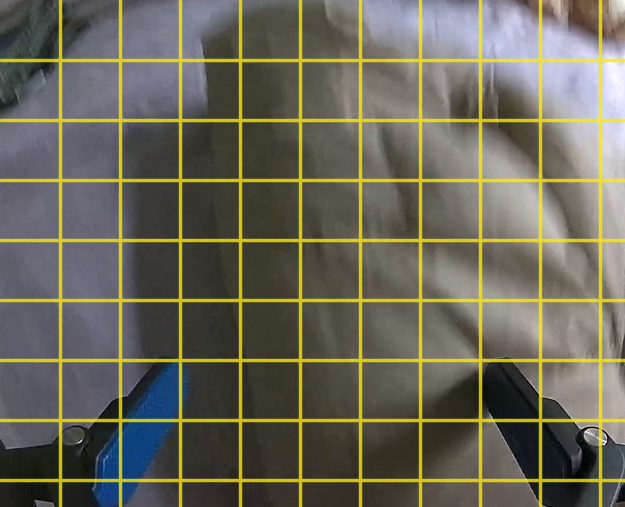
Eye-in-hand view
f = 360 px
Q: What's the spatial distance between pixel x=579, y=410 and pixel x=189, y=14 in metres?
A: About 0.498 m.
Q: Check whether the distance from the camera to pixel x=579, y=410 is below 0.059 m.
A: no
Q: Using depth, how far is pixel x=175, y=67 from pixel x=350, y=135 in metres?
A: Somewhere around 0.265 m.
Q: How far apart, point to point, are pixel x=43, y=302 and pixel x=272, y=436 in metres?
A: Roughly 0.205 m in a straight line.
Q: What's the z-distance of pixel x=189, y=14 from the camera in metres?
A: It's roughly 0.343 m from the lens.
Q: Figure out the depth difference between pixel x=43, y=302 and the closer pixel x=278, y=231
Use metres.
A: Looks like 0.070 m.
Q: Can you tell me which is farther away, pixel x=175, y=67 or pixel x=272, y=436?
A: Pixel x=175, y=67 is the more distant one.
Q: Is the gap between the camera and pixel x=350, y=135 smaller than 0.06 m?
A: no
